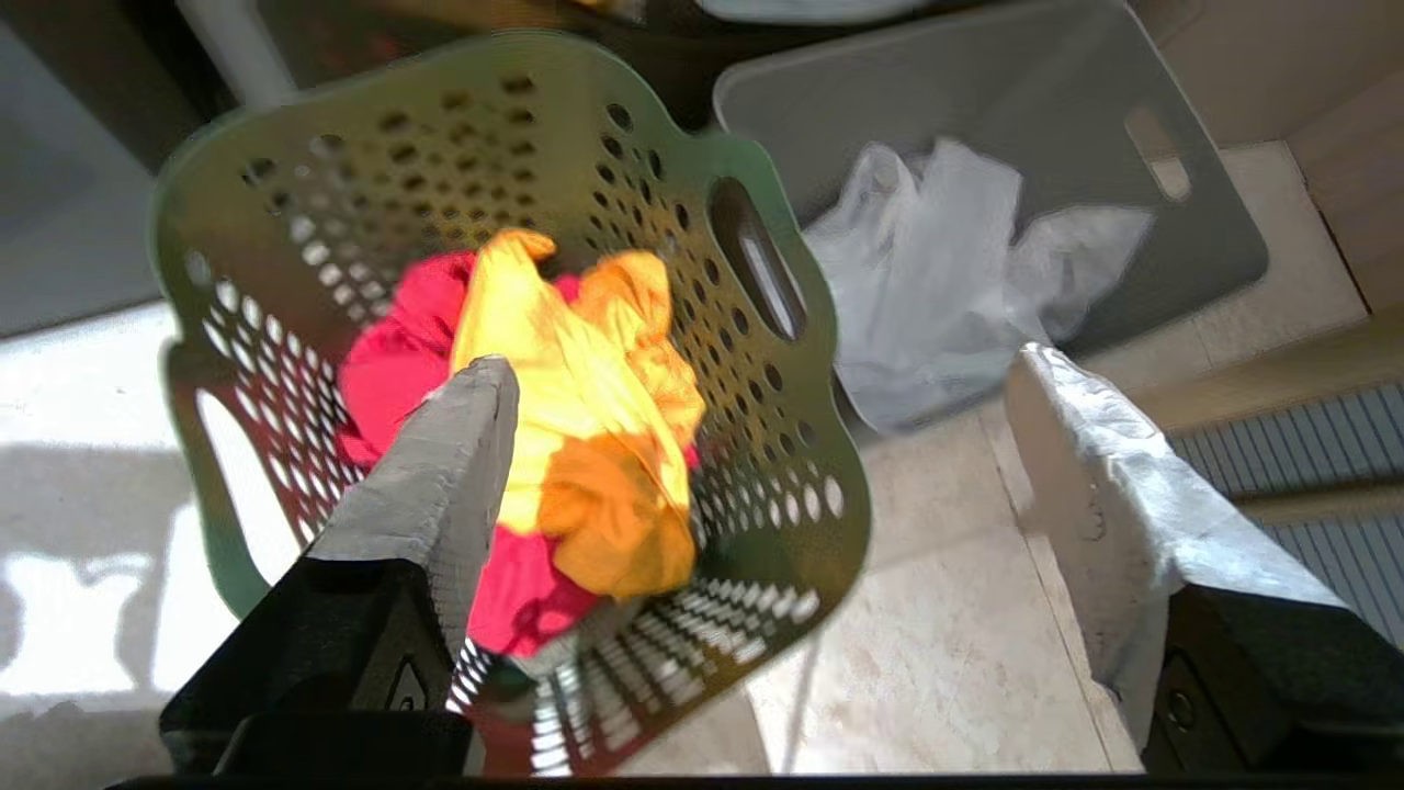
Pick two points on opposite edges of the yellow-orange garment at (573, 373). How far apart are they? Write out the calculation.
True size: about 30.6 cm
Opposite edges: (534, 232), (636, 593)
Size in the image = sqrt((636 - 534)^2 + (593 - 232)^2) = 375 px
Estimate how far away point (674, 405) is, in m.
0.54
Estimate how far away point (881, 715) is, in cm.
68.3
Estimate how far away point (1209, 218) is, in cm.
55.1
